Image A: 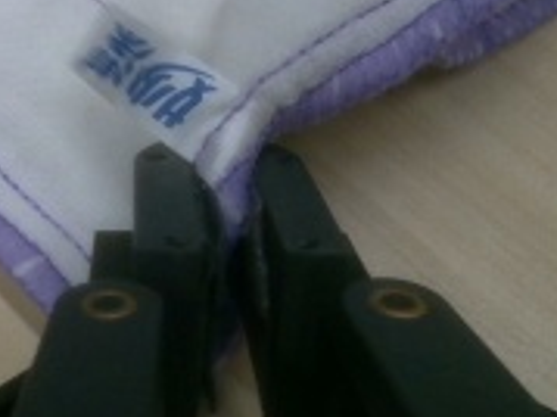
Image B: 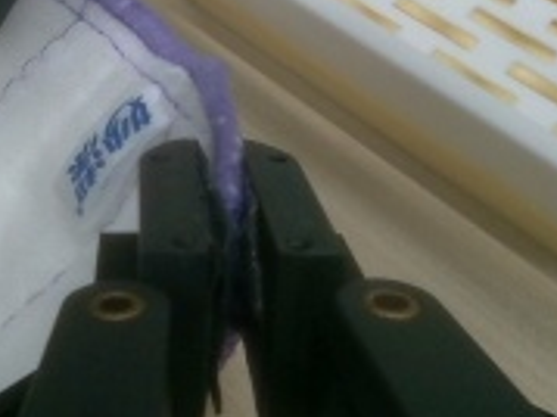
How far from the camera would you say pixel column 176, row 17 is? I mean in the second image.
185 mm

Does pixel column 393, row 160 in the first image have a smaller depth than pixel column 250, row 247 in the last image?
nope

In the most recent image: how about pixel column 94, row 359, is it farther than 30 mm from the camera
yep

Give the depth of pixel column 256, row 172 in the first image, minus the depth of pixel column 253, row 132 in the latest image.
-80 mm

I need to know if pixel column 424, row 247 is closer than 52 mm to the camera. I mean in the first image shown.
nope

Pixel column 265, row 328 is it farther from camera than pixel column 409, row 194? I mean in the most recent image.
nope

